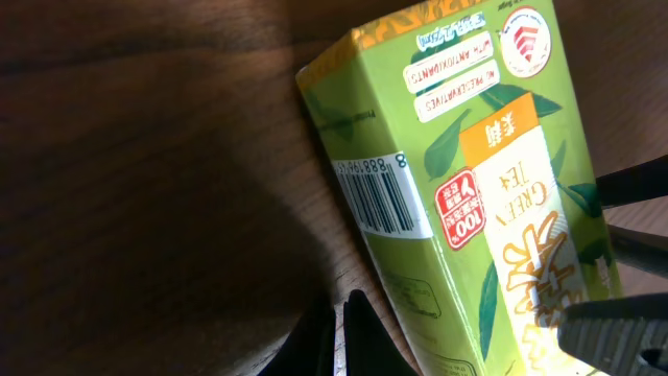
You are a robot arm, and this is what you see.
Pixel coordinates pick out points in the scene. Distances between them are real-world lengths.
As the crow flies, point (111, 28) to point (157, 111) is 0.02 metres.
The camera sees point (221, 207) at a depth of 0.09 metres.
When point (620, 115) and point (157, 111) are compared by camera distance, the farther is point (620, 115).
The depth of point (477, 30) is 0.07 metres.
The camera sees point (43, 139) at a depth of 0.07 metres.
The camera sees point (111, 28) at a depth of 0.08 metres.
